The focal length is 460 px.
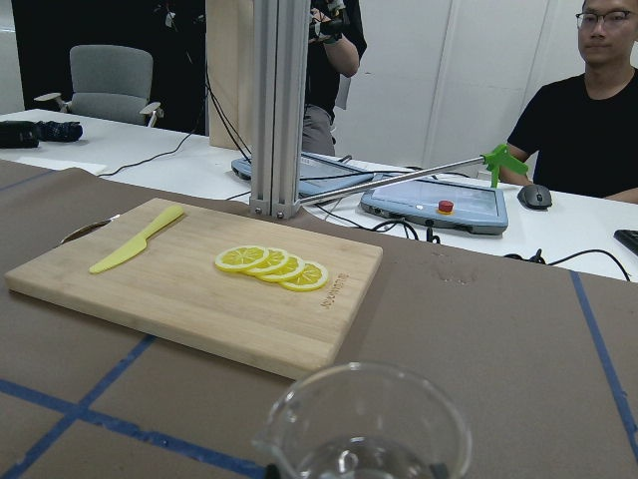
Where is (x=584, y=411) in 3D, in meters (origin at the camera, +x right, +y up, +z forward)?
(0.213, -0.140, 0.371)

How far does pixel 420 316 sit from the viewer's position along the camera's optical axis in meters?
0.47

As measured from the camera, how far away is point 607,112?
4.607 ft

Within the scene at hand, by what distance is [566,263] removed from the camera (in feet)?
2.75

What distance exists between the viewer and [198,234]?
55.9 cm

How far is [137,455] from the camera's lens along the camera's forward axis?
303 mm

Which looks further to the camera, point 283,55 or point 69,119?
point 69,119

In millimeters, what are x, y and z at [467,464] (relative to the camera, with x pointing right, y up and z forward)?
(100, -154, 314)

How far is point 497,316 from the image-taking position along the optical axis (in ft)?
1.58

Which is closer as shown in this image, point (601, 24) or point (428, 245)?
point (428, 245)

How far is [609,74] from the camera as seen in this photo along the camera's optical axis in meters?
1.39

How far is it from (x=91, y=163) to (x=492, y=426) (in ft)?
3.59

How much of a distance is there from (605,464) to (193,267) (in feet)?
1.29

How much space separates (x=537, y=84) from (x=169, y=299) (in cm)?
226.8

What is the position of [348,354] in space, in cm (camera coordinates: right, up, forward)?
(2.5, -10.4, 41.0)

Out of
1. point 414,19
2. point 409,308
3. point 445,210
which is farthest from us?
point 414,19

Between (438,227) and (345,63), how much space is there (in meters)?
0.91

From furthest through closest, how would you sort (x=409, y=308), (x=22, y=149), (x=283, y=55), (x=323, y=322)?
(x=22, y=149) > (x=283, y=55) > (x=409, y=308) > (x=323, y=322)

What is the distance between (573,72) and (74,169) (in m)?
2.20

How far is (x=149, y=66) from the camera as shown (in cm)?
246.0

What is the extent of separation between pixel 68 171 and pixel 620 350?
0.80 metres

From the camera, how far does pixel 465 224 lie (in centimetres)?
90.4

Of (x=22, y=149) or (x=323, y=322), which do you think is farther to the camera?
(x=22, y=149)
